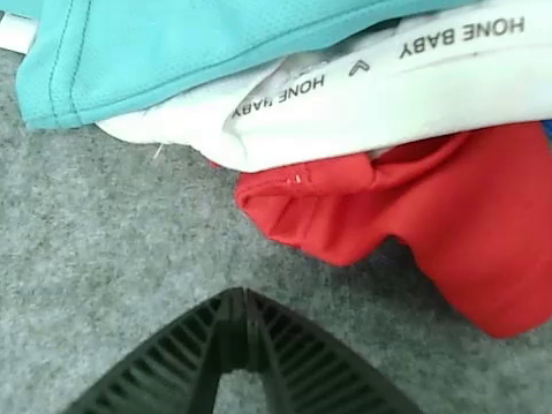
Input: Tell me how far into the scene the spot at <235, 53> sits, measured from the camera. I need it in mm.
Output: 129 millimetres
Input: camera distance: the spot at <259, 49> less than the spot at <6, 239>?
Output: yes
Input: what's the real distance the spot at <445, 374> to the spot at <6, 239>
I need it in mm.
Output: 135 millimetres
Input: checking depth order, the spot at <499, 249> or the spot at <303, 309> nearer the camera?
Output: the spot at <499, 249>
Input: Measure the spot at <228, 89> to the spot at <259, 49>, straight line. I need it in mm.
Output: 15 millimetres
Input: I want to know how far the spot at <235, 53> is from the spot at <303, 309>. I need it in mm.
Output: 73 millimetres
Input: distance camera the spot at <445, 374>
I need it in mm.
Output: 145 millimetres
